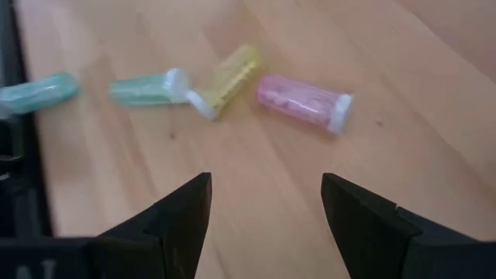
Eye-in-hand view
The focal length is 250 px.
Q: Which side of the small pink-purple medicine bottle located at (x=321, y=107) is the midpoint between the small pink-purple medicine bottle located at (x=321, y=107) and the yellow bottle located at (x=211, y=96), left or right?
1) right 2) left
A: 2
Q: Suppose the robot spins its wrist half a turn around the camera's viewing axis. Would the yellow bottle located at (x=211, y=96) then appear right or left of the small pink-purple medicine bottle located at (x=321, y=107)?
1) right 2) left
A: 1
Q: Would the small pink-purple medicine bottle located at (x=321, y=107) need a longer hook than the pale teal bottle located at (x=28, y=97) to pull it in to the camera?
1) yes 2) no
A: 2
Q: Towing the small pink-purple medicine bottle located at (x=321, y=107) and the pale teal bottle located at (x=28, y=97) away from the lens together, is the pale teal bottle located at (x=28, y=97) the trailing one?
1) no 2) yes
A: 1
